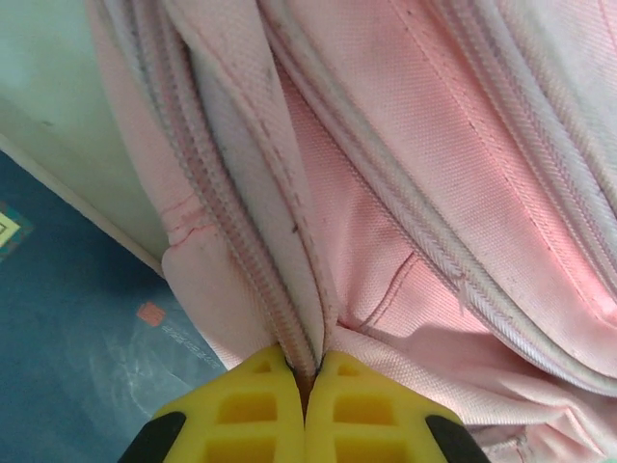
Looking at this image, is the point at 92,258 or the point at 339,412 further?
the point at 92,258

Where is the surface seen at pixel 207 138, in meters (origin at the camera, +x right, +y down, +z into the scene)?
(-0.019, -0.019, 0.076)

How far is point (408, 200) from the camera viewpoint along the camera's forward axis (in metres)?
0.11

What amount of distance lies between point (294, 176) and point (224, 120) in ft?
0.06

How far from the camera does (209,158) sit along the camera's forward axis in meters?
0.08

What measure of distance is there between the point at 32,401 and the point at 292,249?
103mm

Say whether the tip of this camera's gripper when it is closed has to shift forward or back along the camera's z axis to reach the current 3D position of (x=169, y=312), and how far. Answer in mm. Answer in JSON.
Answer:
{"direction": "forward", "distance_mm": 30}

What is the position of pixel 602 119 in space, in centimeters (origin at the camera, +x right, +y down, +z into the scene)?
(8.5, -3.3, 10.6)

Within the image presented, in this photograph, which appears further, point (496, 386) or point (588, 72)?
point (496, 386)

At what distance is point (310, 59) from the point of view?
9.1cm

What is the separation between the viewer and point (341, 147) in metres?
0.10

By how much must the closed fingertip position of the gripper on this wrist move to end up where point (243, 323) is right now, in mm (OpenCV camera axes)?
(-16, -11, 5)

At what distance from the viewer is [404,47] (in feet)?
0.33

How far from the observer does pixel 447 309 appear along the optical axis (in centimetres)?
12.0

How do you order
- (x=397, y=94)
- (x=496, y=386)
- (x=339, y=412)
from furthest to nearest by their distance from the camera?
(x=496, y=386) → (x=397, y=94) → (x=339, y=412)

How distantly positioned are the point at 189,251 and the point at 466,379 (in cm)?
9.6

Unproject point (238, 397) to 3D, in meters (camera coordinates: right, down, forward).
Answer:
(-0.012, 0.031, 0.072)

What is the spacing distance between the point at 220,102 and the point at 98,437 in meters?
0.12

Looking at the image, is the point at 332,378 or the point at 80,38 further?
the point at 80,38

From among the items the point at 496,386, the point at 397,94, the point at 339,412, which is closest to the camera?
the point at 339,412

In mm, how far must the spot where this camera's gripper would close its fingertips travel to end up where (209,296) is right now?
32

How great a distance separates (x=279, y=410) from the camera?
0.07 m

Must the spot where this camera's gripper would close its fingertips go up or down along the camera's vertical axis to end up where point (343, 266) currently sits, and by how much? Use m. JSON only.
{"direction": "up", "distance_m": 0.025}

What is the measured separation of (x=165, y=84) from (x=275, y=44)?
0.03 meters

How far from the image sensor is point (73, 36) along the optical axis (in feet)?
0.34

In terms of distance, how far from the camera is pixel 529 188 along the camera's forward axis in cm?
11.5

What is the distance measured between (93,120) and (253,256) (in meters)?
0.07
